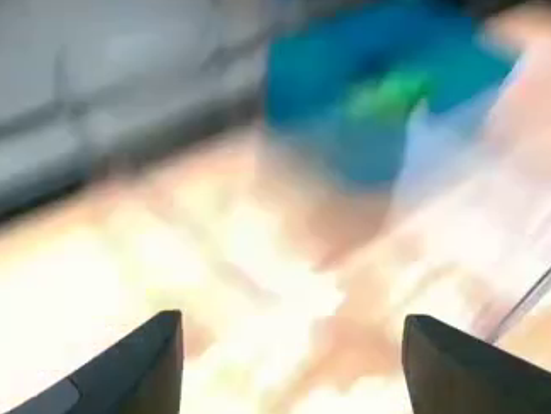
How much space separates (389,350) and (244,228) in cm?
12.1

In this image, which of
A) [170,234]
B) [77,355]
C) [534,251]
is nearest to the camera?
[77,355]

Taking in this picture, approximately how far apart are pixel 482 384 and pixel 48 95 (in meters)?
2.140

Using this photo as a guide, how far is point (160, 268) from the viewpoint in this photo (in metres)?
0.332

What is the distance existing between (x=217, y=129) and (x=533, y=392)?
0.376 m

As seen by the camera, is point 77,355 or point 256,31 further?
point 256,31

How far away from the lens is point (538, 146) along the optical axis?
0.484 m

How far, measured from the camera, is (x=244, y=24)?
257.3 cm

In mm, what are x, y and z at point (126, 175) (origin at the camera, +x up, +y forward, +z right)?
(22, 385, -106)

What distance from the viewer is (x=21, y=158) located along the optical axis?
1.723 metres

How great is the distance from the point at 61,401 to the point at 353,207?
34.2 cm

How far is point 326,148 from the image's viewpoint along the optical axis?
1.354ft

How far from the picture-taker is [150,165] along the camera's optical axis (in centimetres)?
39.6

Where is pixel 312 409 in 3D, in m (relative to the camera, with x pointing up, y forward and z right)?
(-0.105, 0.278, 0.019)

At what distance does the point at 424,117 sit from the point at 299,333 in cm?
16.1

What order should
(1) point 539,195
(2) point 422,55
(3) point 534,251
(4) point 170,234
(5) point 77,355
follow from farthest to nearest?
1. (2) point 422,55
2. (1) point 539,195
3. (3) point 534,251
4. (4) point 170,234
5. (5) point 77,355

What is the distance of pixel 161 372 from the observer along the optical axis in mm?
82

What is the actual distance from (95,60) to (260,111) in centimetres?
196.4

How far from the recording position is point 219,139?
43.2cm

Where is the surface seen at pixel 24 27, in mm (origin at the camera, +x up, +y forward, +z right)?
(768, 2327, -1080)

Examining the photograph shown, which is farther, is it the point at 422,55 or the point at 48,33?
the point at 48,33

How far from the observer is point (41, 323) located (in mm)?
292

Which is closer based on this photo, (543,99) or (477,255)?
(477,255)
